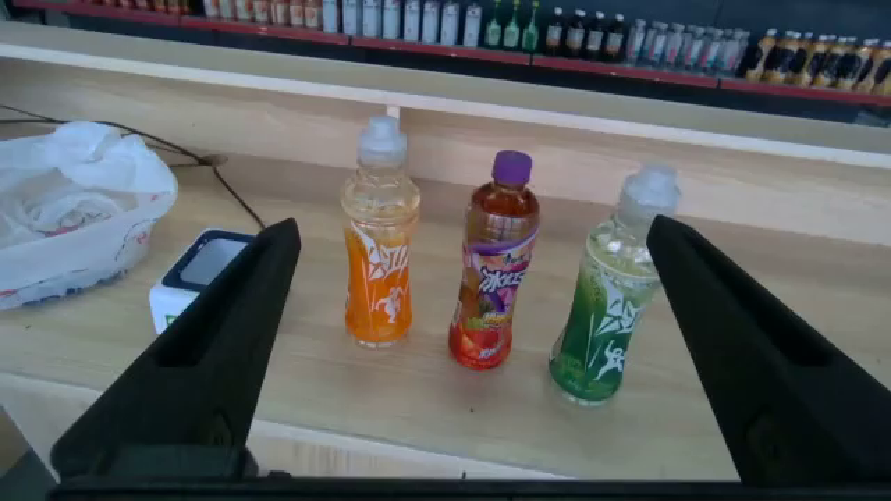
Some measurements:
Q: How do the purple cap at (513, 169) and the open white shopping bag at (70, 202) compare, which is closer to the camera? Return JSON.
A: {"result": "purple cap"}
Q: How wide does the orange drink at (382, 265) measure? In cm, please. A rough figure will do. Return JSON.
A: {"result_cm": 5}
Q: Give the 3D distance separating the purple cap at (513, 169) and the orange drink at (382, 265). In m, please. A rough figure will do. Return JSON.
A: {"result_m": 0.15}
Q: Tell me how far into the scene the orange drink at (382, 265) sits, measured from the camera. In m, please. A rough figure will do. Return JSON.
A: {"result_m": 0.38}
